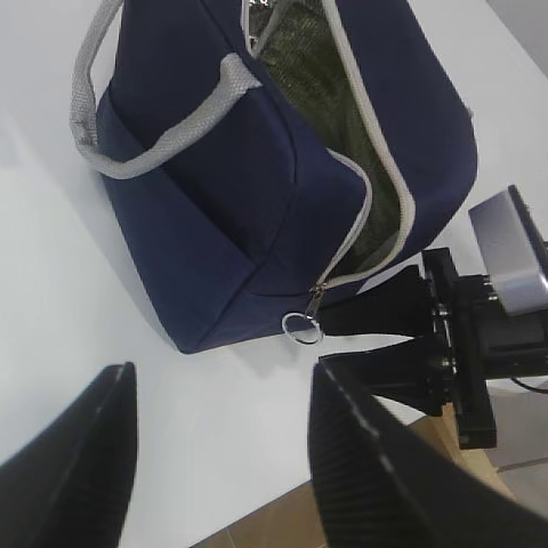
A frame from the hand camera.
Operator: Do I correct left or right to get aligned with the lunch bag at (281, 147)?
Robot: right
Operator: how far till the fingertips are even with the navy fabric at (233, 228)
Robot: about 20.1 centimetres
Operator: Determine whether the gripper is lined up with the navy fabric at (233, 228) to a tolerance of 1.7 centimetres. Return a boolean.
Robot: false
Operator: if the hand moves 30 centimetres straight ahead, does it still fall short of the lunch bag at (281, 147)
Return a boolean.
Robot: false
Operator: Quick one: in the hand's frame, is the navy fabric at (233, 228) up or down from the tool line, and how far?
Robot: down by 2.7 centimetres
